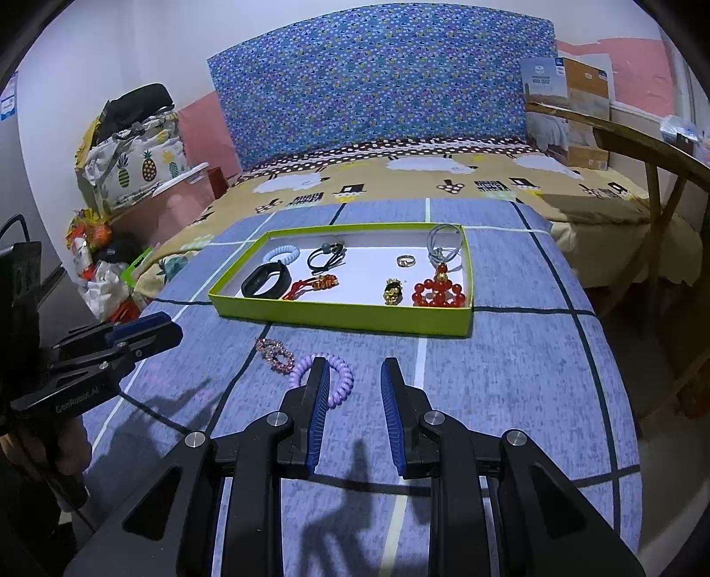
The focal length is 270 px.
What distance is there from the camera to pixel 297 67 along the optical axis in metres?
1.033

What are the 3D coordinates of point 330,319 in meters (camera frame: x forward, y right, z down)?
(0.247, -0.021, 0.020)

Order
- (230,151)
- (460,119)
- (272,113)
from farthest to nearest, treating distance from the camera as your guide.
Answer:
1. (230,151)
2. (272,113)
3. (460,119)

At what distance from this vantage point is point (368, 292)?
0.938ft

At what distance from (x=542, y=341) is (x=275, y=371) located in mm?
237

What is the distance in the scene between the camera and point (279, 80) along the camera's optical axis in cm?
108.4

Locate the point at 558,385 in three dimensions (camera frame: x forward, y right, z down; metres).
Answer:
(0.159, 0.159, 0.068)

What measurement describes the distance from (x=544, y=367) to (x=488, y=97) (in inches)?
58.27

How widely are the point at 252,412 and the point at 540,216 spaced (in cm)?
49.0

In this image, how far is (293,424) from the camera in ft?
0.252

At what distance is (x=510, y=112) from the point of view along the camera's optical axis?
1.025 meters

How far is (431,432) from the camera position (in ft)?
0.235

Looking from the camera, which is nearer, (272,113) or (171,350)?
(171,350)

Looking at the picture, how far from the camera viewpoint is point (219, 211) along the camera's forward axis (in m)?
0.894

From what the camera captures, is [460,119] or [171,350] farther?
[460,119]

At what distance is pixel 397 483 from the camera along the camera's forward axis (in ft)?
0.456

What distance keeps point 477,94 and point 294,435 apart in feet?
5.184

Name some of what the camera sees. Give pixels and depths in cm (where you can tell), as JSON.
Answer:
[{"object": "purple coil tie", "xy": [344, 375]}, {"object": "green-walled tray", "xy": [346, 318], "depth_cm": 24.0}]
